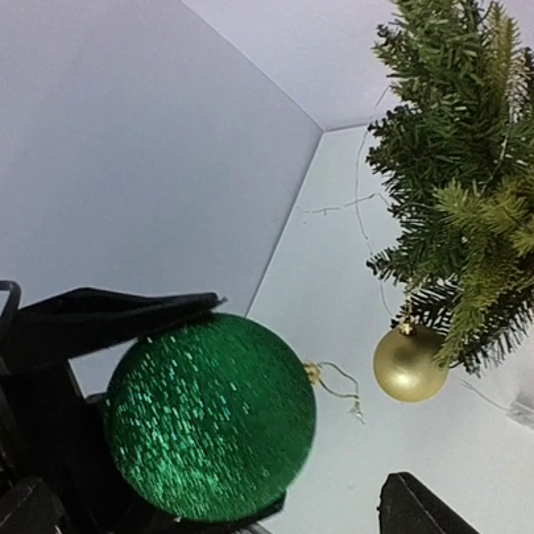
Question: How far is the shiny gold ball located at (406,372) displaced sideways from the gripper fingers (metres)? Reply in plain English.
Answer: Centering the tool tip on the shiny gold ball located at (406,372) calls for a sideways translation of 0.130 m to the right.

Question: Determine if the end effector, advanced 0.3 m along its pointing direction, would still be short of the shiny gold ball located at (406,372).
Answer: No

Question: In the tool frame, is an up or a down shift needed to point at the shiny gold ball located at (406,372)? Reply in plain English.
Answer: In the gripper's frame, the vertical direction toward the shiny gold ball located at (406,372) is down.

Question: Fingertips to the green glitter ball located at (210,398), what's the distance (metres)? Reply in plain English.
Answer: The distance from the fingertips to the green glitter ball located at (210,398) is 0.045 m.

